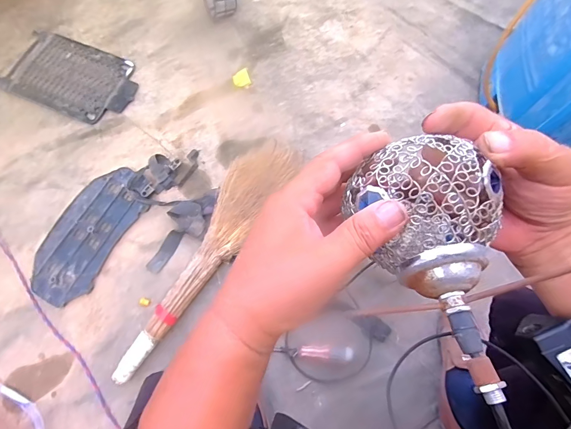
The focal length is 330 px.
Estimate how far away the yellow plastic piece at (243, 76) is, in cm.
91.2
